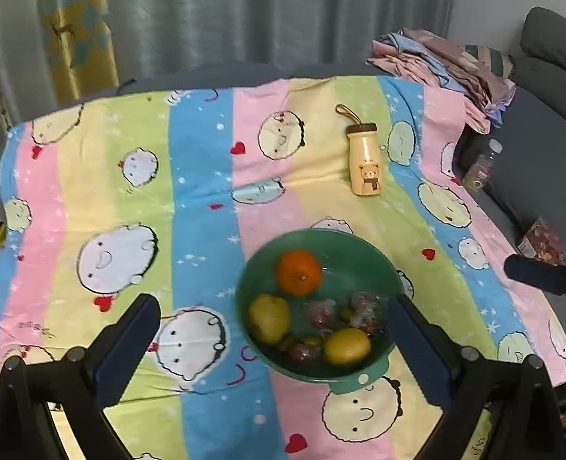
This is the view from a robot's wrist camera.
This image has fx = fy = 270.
What is the distance between the camera and the surface at <203, 276>?
A: 16 in
B: 25 in

A

Who's closer to the camera, the surface at <489, 193> or the striped sheet located at <196, 204>?
A: the striped sheet located at <196, 204>
B: the surface at <489, 193>

A

If I'm looking through this camera, how far away is the surface at <344, 274>?
A: 10 in
B: 16 in

B

camera to the surface at <152, 162> longer than camera to the surface at <394, 179>?
A: No
B: Yes

A

